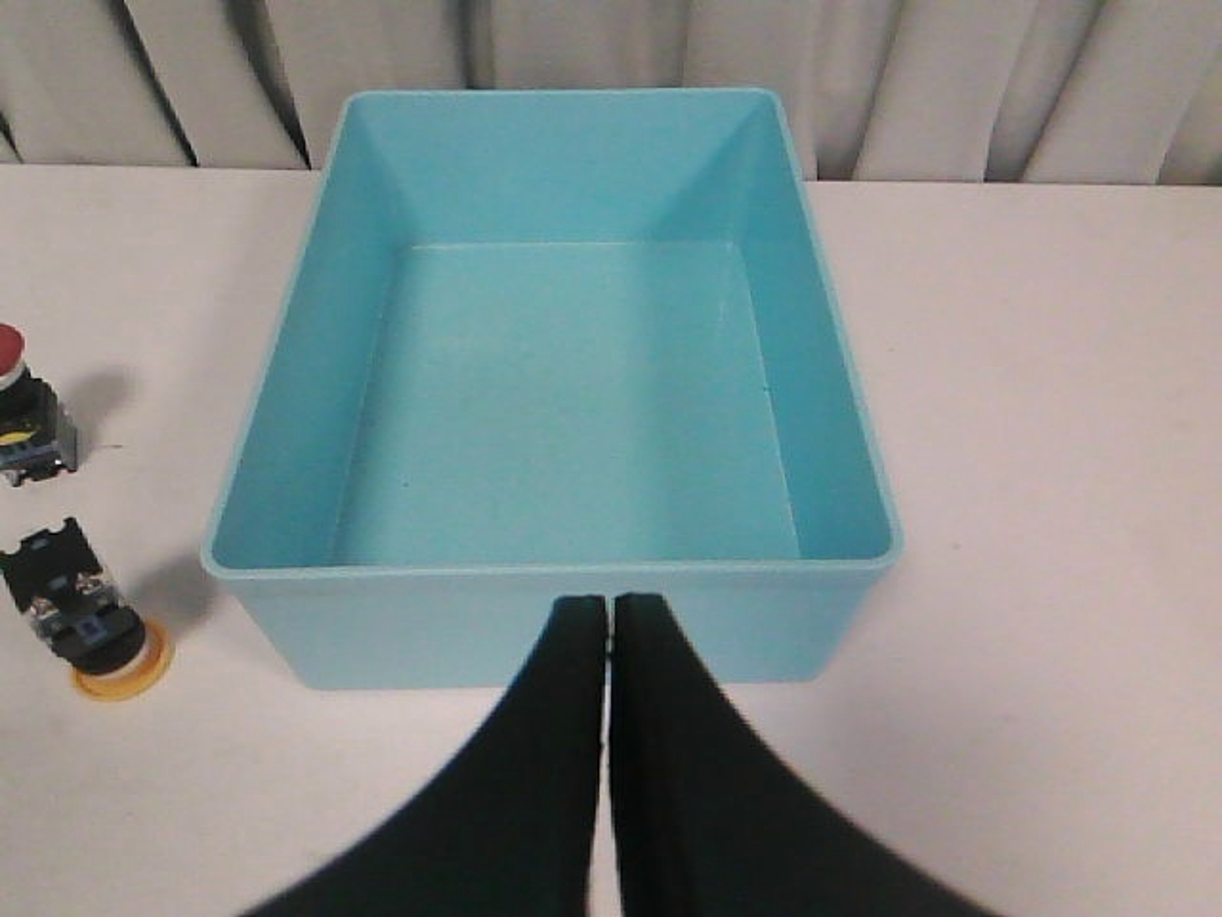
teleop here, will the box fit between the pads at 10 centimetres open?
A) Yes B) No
B
